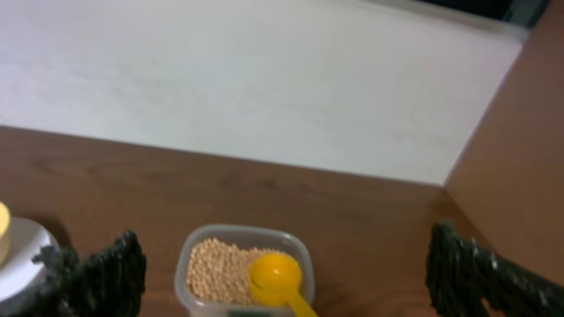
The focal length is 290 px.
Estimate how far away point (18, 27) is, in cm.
48.0
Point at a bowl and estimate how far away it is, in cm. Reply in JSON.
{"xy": [249, 237], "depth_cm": 39.3}
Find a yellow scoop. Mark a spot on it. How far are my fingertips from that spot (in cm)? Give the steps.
Where the fingertips would meet: pixel (278, 261), depth ≈ 9.5 cm
Yellow scoop: pixel (275, 274), depth ≈ 36.1 cm
Forward = object depth - fingertip depth = 36.1 - 9.5 = 26.6 cm
Right of the fingertips ≈ -0.5 cm
Down from the fingertips ≈ 11.4 cm
Distance = √(forward² + right² + down²) = √(26.6² + (-0.5)² + 11.4²) = 28.9 cm
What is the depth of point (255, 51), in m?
0.544
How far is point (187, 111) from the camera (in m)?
0.592
